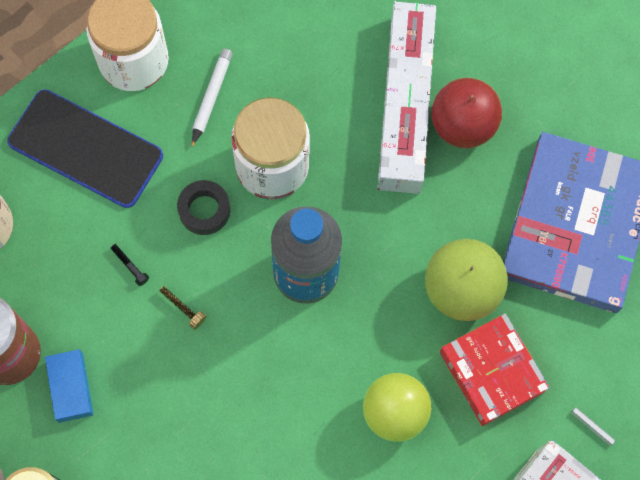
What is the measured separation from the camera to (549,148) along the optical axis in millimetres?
1296

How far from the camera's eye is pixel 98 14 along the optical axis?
1.251 metres

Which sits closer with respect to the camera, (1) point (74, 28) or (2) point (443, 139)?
(2) point (443, 139)

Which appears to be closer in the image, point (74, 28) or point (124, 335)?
point (124, 335)

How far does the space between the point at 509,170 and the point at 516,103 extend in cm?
7.8

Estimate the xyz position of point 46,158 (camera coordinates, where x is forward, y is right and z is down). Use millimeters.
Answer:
(1301, -290, -86)

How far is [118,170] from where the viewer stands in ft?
4.261

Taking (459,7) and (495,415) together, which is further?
(459,7)

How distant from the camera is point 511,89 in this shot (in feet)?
4.403

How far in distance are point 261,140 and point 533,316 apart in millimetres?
335

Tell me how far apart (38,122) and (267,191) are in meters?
0.261

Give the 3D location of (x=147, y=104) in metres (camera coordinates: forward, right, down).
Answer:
(1.330, -0.187, -0.147)

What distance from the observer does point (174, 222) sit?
129.2 cm

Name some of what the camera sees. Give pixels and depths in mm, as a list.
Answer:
- marker (211, 94): 1321 mm

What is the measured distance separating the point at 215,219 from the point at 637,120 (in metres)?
0.470

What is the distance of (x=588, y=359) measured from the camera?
4.119ft

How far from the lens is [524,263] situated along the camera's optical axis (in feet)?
4.129

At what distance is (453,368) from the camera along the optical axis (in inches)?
48.31
